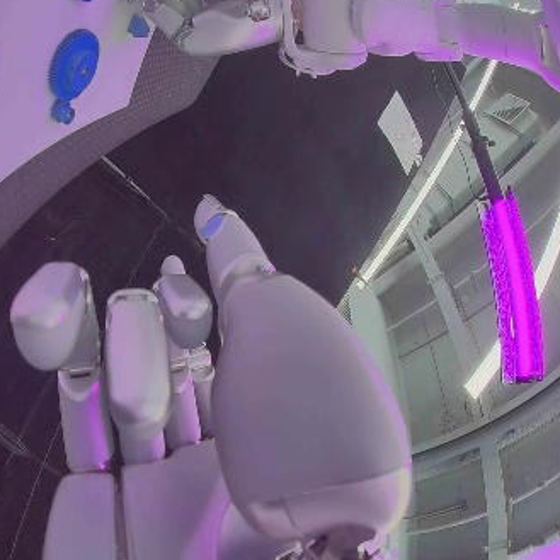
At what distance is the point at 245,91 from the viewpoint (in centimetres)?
85.1

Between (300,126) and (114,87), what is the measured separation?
0.878 m

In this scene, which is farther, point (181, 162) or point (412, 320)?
point (412, 320)

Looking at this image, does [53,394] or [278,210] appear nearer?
[53,394]

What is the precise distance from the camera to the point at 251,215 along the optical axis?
103.1 centimetres

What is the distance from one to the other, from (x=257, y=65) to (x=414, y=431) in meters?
3.101

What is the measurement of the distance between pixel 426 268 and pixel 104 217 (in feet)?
9.355

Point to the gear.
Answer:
(75, 63)

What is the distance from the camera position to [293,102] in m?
0.924

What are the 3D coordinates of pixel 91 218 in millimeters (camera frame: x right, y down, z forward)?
(-681, -197, 643)

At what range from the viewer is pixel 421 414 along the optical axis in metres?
2.305

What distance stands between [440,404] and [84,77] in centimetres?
322.5

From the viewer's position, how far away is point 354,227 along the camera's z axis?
1.187 meters

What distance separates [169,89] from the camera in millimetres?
402

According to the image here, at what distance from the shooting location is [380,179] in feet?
3.752

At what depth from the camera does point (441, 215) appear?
10.631 feet

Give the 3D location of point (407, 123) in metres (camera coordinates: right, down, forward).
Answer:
(0.729, -0.694, 1.090)

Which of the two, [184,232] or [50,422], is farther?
[184,232]
